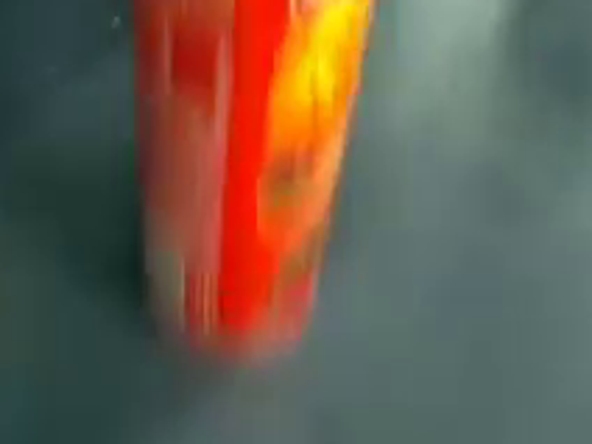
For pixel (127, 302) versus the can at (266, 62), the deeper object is pixel (127, 302).
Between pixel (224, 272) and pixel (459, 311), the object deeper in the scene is pixel (459, 311).
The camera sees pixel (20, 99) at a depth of 400 mm.
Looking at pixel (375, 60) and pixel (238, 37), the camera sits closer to pixel (238, 37).
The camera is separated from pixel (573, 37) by 481 mm.
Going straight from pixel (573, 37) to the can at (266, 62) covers 284 mm.
